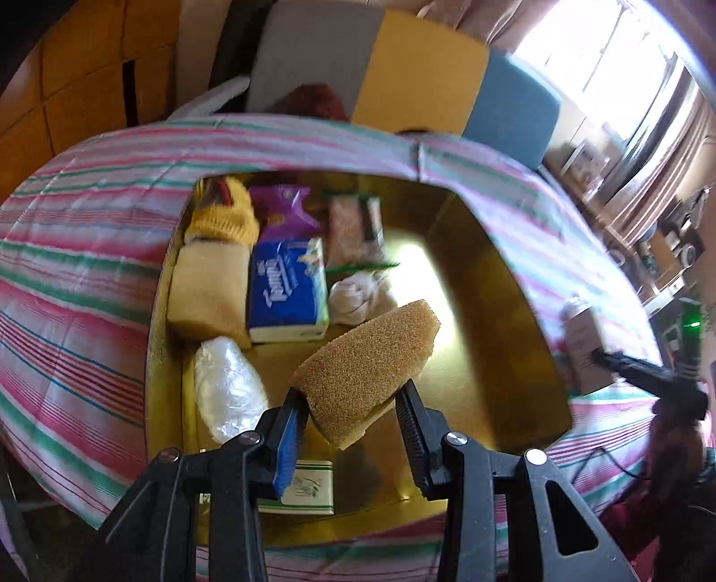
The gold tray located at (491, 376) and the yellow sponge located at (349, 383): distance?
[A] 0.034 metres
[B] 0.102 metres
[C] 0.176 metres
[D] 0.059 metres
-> [C]
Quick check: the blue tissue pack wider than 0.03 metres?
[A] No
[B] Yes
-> [B]
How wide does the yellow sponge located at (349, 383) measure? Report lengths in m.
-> 0.031 metres
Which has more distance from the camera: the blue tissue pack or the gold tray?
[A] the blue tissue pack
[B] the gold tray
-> [B]
